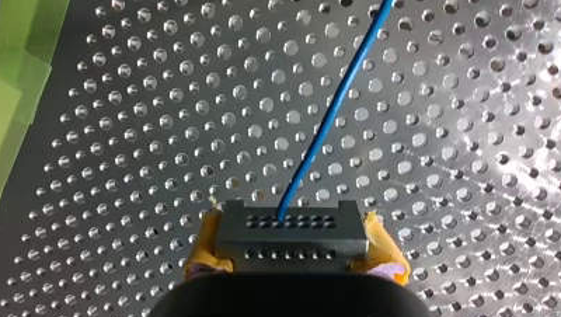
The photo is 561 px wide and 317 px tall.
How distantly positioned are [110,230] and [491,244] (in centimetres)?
26.6

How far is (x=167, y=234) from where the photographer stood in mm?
307

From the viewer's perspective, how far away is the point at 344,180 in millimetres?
281

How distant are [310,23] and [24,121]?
218 millimetres

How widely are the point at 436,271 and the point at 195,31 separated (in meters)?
0.226

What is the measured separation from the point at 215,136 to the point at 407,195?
0.135 metres

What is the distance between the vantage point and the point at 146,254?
31.5 centimetres

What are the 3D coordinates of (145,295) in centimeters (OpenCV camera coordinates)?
(-10.1, 10.2, 31.6)

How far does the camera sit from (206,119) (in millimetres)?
291

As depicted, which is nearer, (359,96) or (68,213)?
(359,96)

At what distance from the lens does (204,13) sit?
282 millimetres

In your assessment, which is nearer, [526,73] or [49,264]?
[526,73]

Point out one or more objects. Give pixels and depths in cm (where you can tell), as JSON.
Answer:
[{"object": "grey connector", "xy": [291, 233], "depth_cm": 12.1}, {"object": "blue cable", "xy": [337, 107]}]

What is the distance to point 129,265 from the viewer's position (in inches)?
12.46

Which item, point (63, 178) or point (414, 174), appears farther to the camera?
point (63, 178)

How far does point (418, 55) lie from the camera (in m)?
0.264

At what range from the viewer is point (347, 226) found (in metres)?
0.123

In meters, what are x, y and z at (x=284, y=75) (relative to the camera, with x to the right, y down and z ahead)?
(0.002, -0.055, 0.278)
